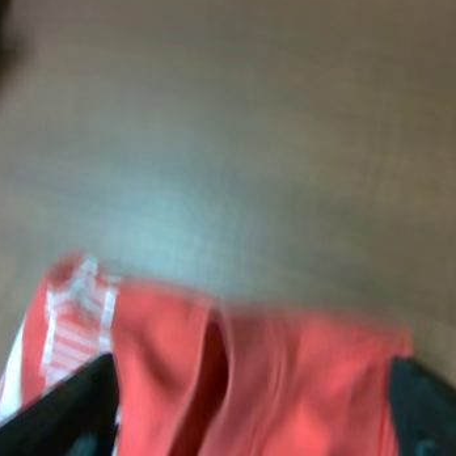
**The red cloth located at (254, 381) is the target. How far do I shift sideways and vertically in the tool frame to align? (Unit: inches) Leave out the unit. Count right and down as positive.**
[-0.2, 3.2]

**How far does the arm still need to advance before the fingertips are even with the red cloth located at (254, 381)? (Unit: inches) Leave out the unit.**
3.1

